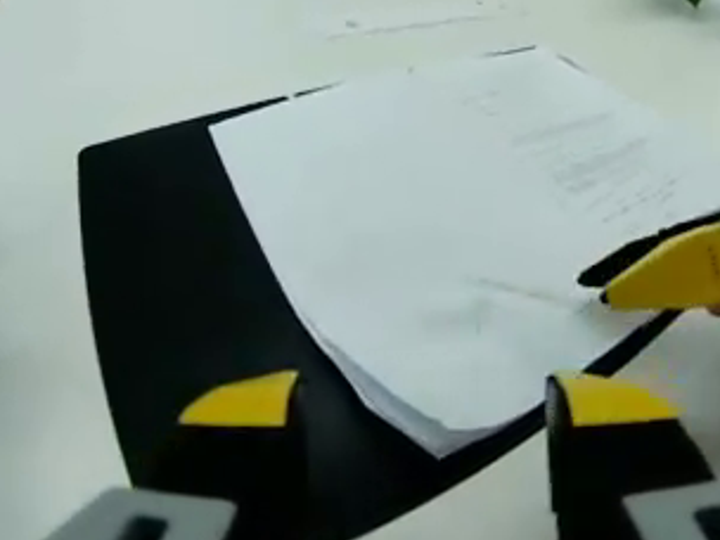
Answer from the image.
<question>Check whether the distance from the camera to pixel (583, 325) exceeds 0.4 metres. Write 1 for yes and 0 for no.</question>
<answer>0</answer>
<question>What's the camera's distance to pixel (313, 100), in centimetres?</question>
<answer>roughly 39.6 centimetres</answer>
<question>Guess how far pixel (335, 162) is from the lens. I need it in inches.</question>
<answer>roughly 13.6 inches</answer>
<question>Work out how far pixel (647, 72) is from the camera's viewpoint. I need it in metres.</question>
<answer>roughly 0.486 metres</answer>
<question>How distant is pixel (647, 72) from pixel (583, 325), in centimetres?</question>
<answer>roughly 41.1 centimetres</answer>
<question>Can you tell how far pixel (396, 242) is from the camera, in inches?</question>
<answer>roughly 11.7 inches</answer>
